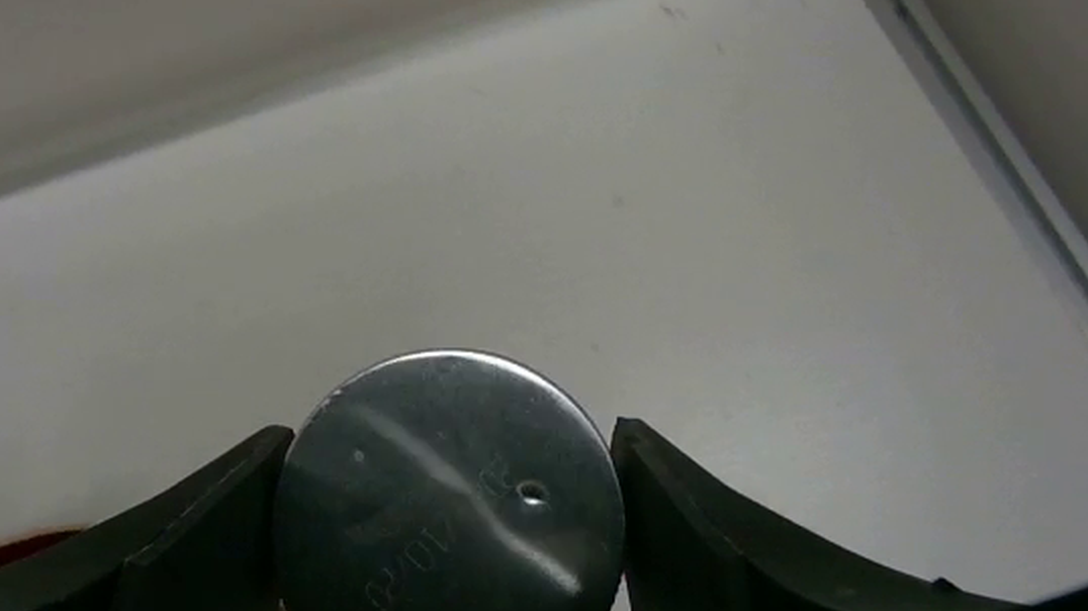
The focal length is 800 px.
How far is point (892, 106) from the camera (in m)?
0.449
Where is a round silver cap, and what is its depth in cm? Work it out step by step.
Pixel: (447, 545)
Edges: (276, 532), (623, 532)
Span in the image = 623 − 276 = 347 px
Actual span ≈ 5.2 cm
Depth = focal length × actual span ÷ span in the image = 800 × 5.2 ÷ 347 = 12.0 cm
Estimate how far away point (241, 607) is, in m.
0.114
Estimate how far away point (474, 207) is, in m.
0.456
